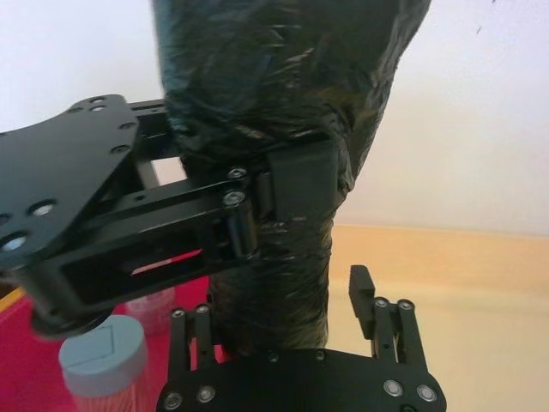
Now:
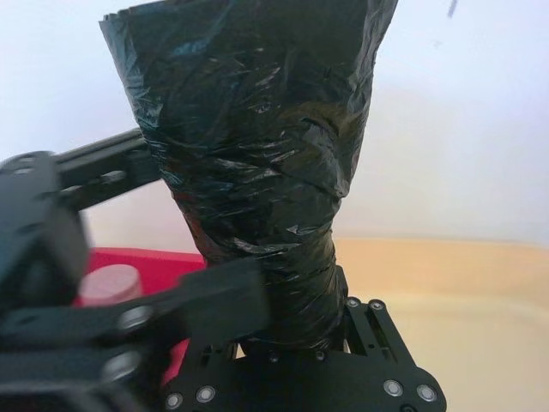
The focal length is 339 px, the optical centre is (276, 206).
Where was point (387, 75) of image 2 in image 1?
[424, 59]
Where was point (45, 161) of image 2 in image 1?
[116, 102]
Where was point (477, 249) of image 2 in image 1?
[509, 242]
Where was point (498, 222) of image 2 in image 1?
[531, 216]
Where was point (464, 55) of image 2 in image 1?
[507, 40]
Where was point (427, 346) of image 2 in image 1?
[455, 337]
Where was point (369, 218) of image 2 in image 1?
[397, 207]
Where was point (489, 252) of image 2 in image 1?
[521, 246]
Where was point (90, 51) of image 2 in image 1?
[127, 31]
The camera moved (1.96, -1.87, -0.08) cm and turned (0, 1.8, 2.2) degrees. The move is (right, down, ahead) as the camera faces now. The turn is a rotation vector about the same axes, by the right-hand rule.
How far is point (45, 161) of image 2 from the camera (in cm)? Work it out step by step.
Match in image 1: (116, 102)
Lens distortion: small
Without the rotation = (116, 102) rotated by (0, -1.8, -2.2) degrees = (99, 107)
Shift in x = 99 - 45 = 54 px
Pixels from centre = 99 - 276 = -177 px
Depth = (focal length * move right - pixels from centre * move ahead) / shift = (339 * 1.96 - (-177) * (-0.08)) / 54 = (664.44 - 14.16) / 54 = 650.28 / 54 = 12.0 cm
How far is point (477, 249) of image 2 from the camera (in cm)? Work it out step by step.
Match in image 1: (509, 242)
Lens distortion: small
Without the rotation = (509, 242) rotated by (0, -1.8, -2.2) degrees = (495, 233)
Shift in x = 495 - 477 = 18 px
Pixels from centre = 495 - 276 = 219 px
Depth = (focal length * move right - pixels from centre * move ahead) / shift = (339 * 1.96 - 219 * (-0.08)) / 18 = (664.44 - (-17.52)) / 18 = 681.96 / 18 = 37.9 cm
